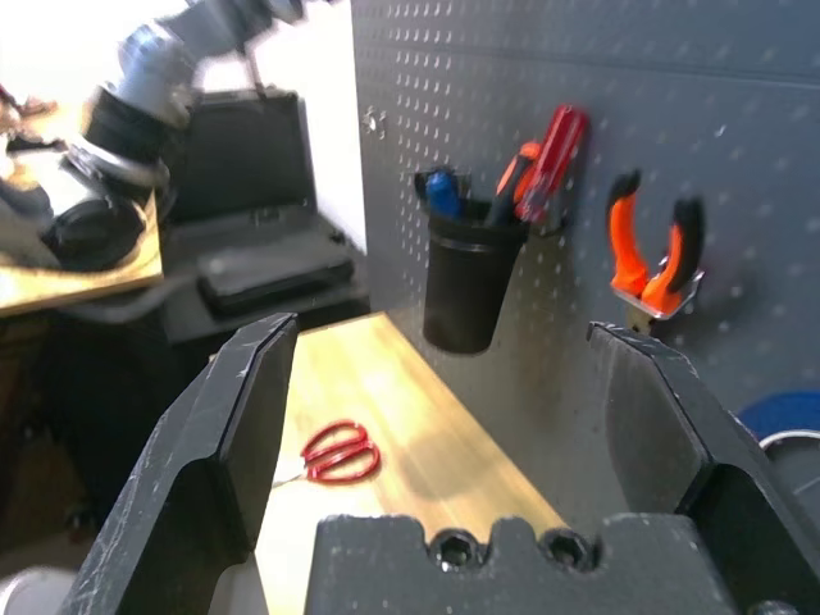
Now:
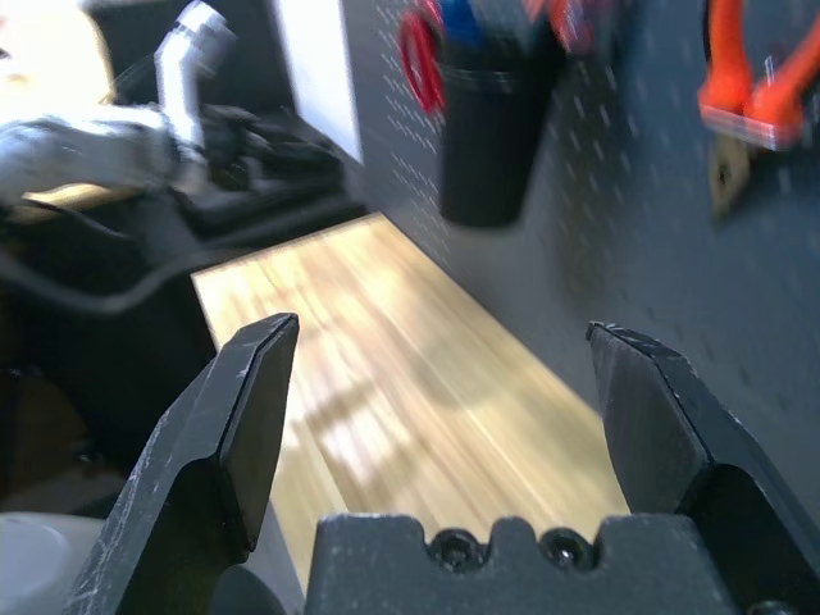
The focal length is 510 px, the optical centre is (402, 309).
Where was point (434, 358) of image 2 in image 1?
[418, 452]
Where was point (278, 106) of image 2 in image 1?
[300, 199]
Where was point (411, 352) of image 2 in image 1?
[398, 446]
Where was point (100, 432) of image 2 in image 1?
[97, 495]
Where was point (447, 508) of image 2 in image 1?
hidden
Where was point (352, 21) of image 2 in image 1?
[370, 154]
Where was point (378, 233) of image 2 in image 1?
[378, 331]
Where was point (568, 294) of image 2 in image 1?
[533, 405]
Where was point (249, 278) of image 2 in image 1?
hidden
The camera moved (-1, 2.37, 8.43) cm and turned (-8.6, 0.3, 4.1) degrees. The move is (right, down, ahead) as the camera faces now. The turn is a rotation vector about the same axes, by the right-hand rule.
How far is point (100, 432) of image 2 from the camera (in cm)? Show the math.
Match in image 1: (97, 495)
Lens distortion: small
Corrected for the turn = (97, 495) rotated by (8.6, -0.3, -4.1) degrees = (118, 433)
Parallax in x = 118 - 100 = 18 px
Pixels from centre = 118 - 402 = -284 px
Depth = (focal length · move right - pixels from centre · move ahead) / parallax = (510 · (-1) - (-284) · 8.43) / 18 = (-510 - (-2394.12)) / 18 = 1884.12 / 18 = 104.7 cm
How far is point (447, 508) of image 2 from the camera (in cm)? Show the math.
Match in image 1: hidden, so can't triangulate
Depth ≈ 40.6 cm
